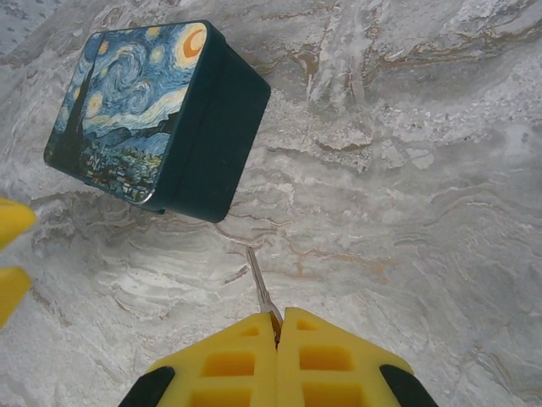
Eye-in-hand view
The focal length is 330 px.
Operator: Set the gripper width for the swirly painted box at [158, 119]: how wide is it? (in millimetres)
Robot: 127 millimetres
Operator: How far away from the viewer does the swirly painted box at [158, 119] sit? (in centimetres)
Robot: 21.5 centimetres
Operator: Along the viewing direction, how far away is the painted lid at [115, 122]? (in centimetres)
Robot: 24.4 centimetres
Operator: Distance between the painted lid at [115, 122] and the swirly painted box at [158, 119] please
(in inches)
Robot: 2.0 inches
